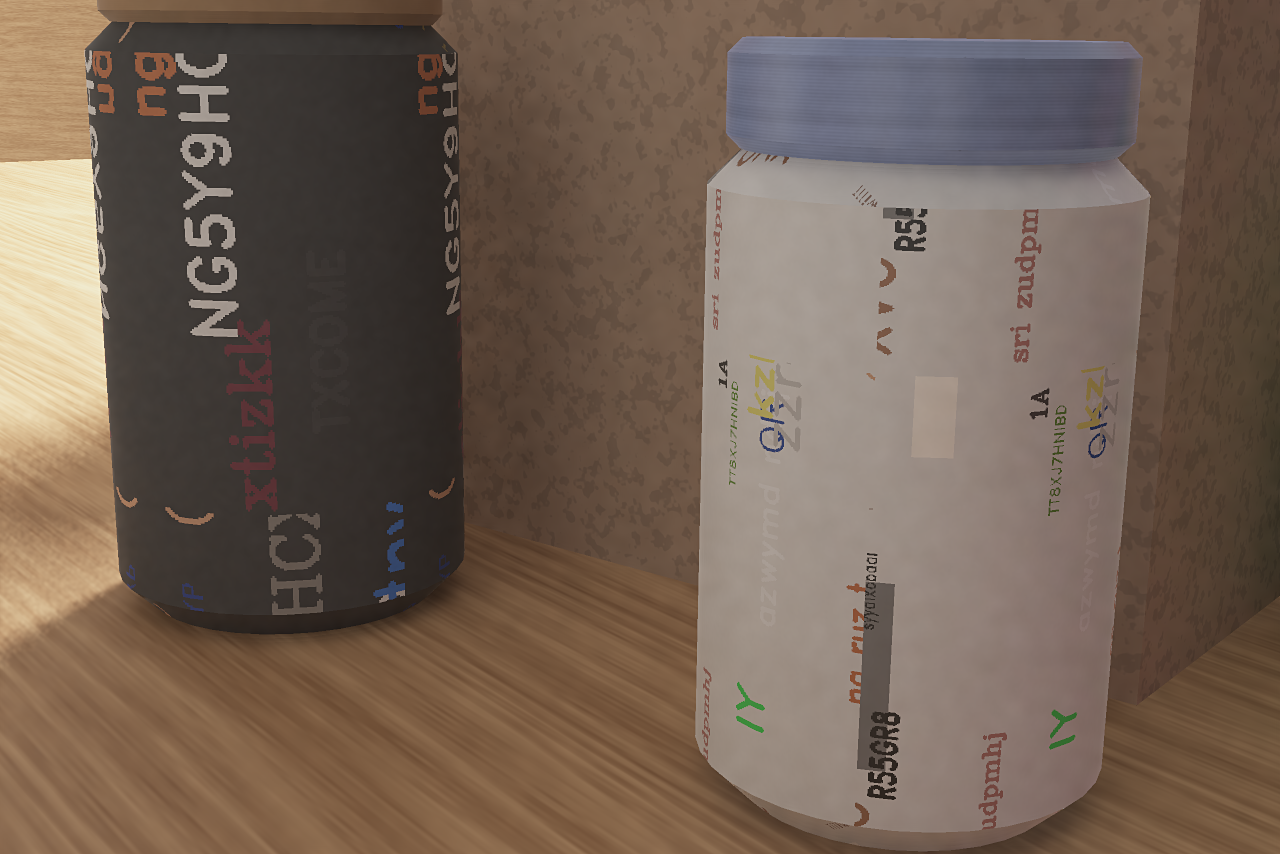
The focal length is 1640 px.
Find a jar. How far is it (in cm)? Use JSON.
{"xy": [916, 430], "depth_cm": 20.7}
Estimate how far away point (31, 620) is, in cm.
31.0
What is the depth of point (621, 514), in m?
0.34
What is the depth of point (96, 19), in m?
3.21
